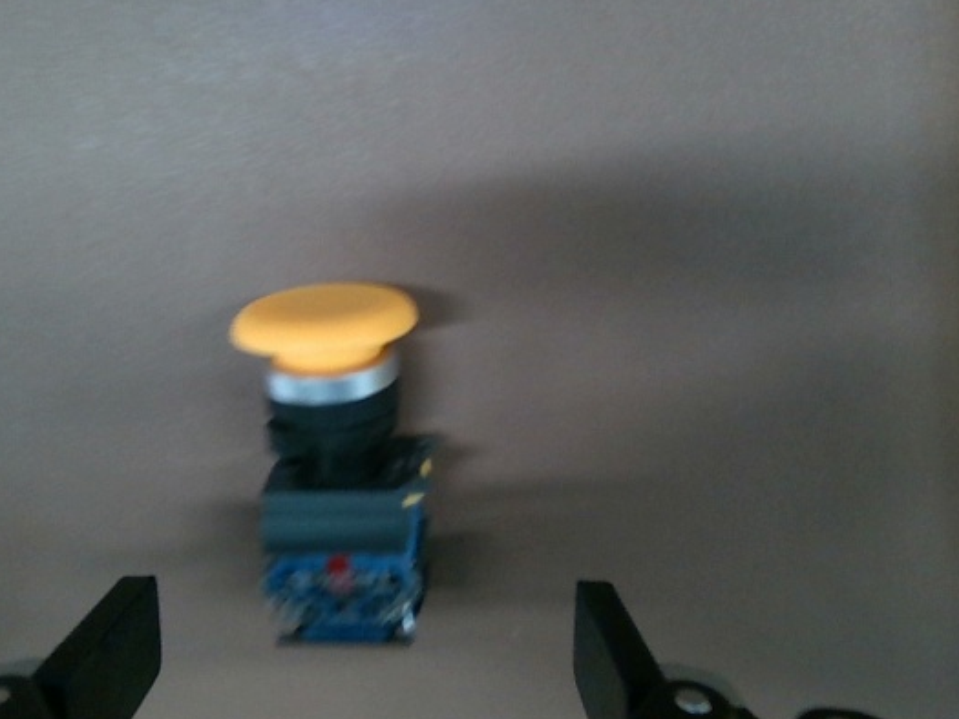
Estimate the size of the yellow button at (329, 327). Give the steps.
True size ≈ 4.1 cm
Endpoints: (231, 339), (418, 318)
Size in the image = √((418 − 231)² + (339 − 318)²) = 188 px
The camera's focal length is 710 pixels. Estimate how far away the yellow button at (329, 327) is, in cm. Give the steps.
Depth = focal length × true size / size in the image = 710 × 4.1 / 188 = 15.5 cm
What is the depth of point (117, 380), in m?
0.181
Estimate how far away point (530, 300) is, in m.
0.166
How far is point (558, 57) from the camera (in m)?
0.153
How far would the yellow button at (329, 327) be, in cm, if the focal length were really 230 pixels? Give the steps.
Depth = focal length × true size / size in the image = 230 × 4.1 / 188 = 5.0 cm
